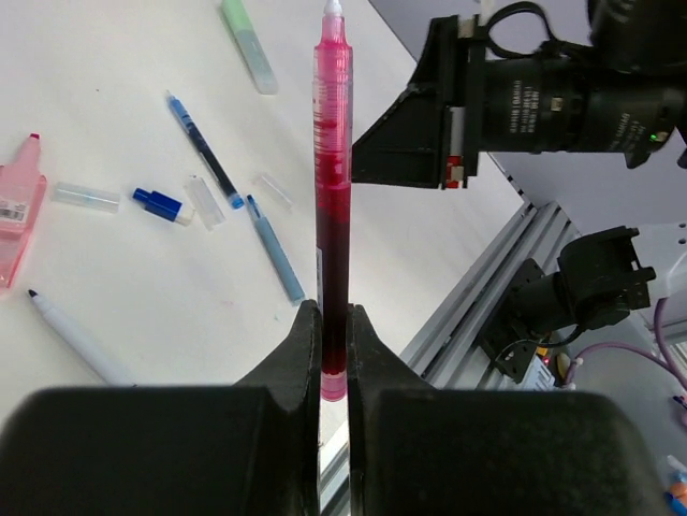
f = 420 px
The red pen located at (332, 183) sits ten centimetres from the camera.
Weighing the spot at (38, 231) against the spot at (655, 171) for camera distance, the nearer is the spot at (38, 231).
In camera coordinates, the spot at (441, 102) has a depth of twenty-five centimetres.
